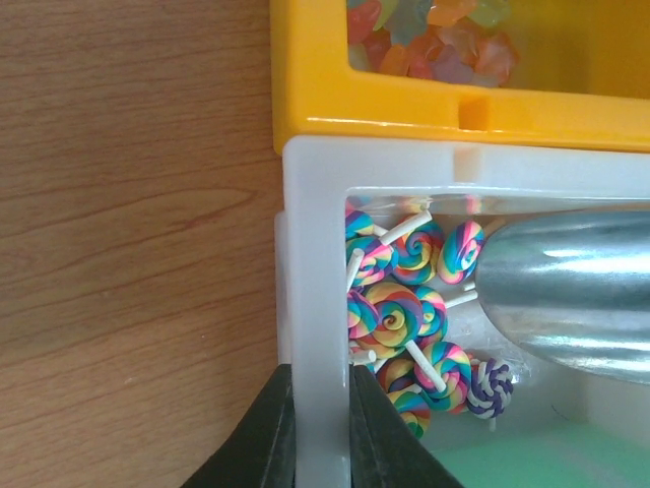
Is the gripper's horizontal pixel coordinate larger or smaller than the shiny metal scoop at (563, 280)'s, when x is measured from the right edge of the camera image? larger
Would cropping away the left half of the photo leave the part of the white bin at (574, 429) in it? yes
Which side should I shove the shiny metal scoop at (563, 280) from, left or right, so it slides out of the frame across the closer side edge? left
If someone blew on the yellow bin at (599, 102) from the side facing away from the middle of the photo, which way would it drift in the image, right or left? left
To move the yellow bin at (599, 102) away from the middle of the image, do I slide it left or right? right
